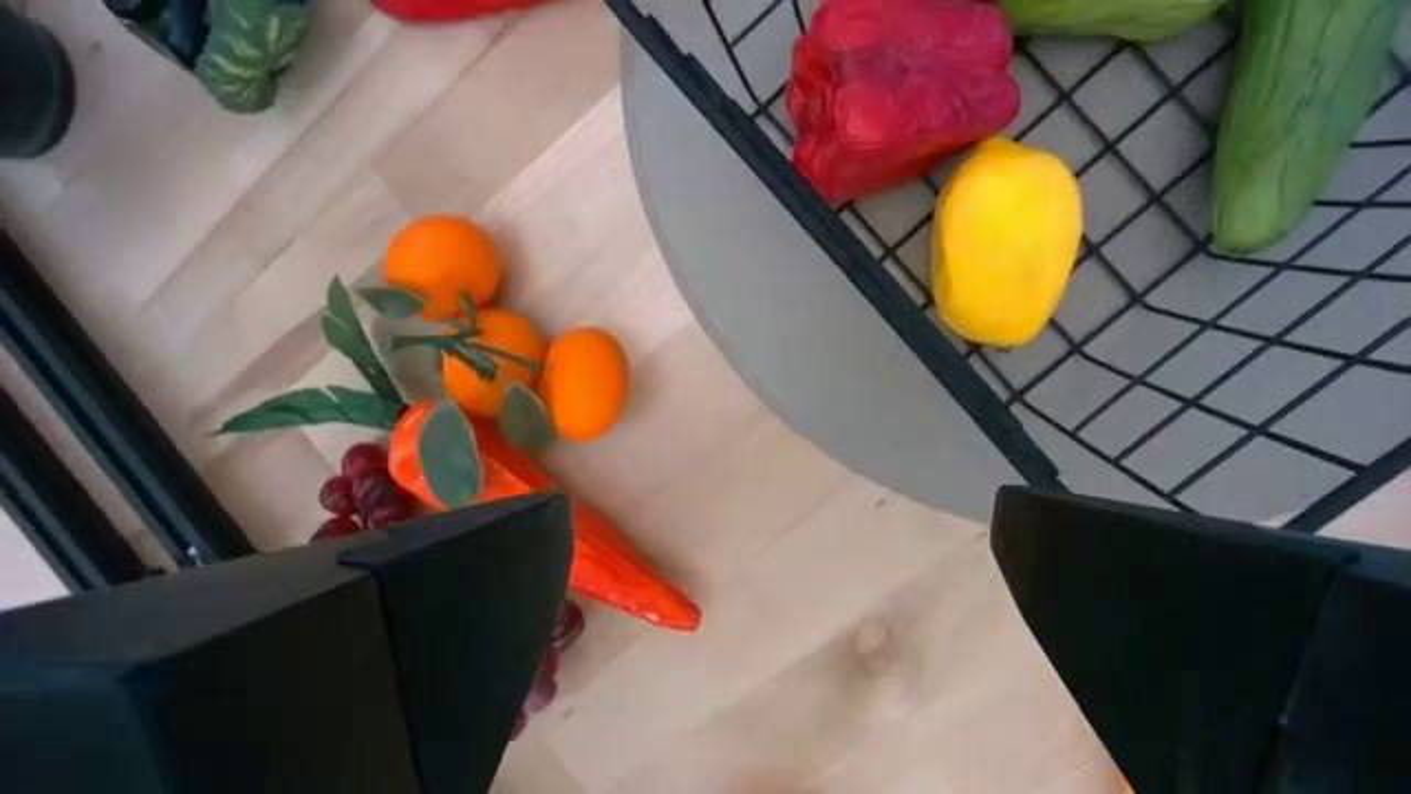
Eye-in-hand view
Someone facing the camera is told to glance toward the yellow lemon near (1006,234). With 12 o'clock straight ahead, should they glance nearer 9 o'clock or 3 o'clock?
9 o'clock
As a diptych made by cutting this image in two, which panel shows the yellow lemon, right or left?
Right
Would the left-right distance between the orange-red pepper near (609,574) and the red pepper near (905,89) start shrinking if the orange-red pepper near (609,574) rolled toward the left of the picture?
No
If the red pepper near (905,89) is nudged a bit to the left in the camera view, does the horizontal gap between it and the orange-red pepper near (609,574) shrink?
Yes
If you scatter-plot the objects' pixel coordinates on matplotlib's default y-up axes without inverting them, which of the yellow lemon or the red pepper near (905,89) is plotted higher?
The yellow lemon
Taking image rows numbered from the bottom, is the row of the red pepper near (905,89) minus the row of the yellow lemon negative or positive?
Positive
